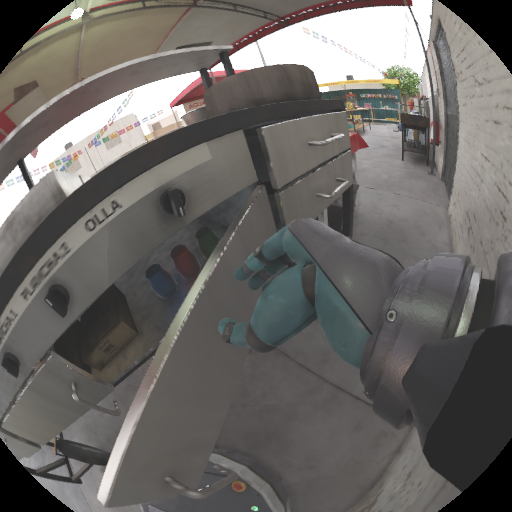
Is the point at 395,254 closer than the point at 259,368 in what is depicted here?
No

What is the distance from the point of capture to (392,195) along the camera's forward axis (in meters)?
1.633

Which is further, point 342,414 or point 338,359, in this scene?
point 338,359

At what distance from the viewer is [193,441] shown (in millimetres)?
136

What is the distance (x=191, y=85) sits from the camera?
392.3 cm

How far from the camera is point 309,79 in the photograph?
0.381 meters

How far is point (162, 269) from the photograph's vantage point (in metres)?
0.413

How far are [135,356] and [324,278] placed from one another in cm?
44.6

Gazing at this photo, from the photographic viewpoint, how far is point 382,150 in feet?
9.520

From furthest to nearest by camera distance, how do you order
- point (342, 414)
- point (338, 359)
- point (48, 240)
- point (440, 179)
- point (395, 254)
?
point (440, 179) > point (395, 254) > point (338, 359) > point (342, 414) > point (48, 240)

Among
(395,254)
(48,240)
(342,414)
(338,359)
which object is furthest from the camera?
(395,254)

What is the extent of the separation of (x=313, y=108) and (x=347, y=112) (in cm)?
1176.9

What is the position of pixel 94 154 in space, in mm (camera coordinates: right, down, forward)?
(-12291, -7725, 9153)

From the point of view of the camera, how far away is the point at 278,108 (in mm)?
309

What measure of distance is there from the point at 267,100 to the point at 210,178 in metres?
0.333

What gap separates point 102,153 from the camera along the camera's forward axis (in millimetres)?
9610

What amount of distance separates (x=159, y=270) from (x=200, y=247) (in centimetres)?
12.1

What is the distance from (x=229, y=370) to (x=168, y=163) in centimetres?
30.4

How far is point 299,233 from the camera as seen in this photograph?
0.354 feet

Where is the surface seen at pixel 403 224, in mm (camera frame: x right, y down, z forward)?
(1281, -274, 1280)

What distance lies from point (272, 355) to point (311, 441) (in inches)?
19.53

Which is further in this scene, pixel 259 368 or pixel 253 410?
pixel 259 368

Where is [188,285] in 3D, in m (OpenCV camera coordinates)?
(-0.170, 0.074, 0.452)
